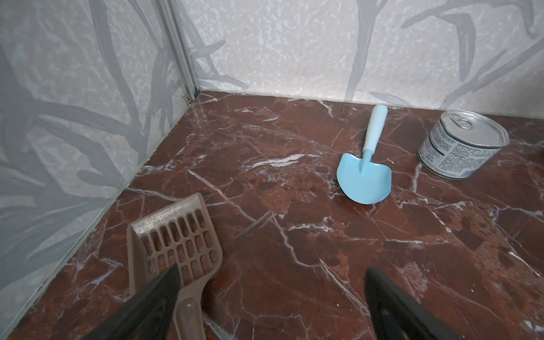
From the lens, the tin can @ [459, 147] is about 25.1 cm away.
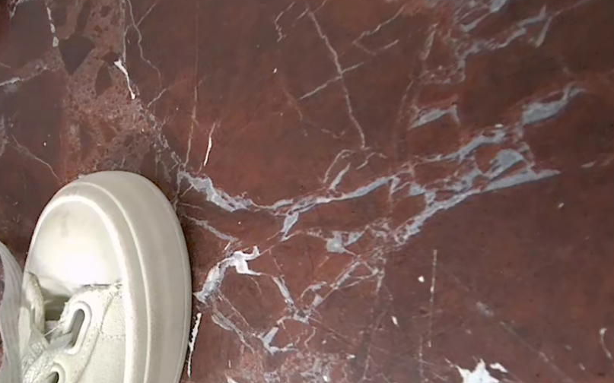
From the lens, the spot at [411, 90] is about 22.7 cm away.
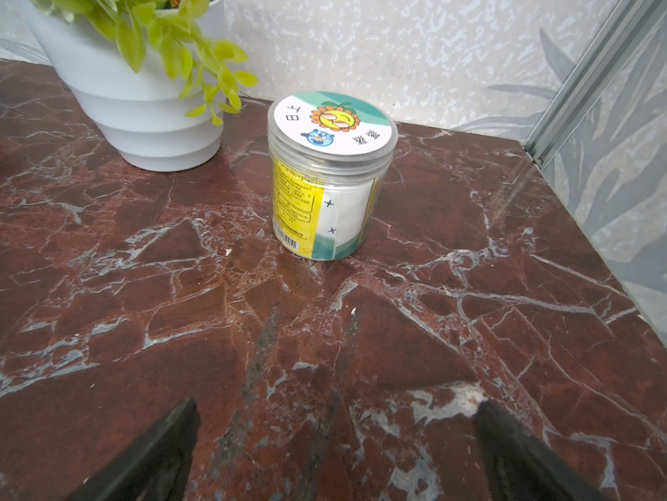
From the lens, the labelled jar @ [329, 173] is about 16.2 cm away.
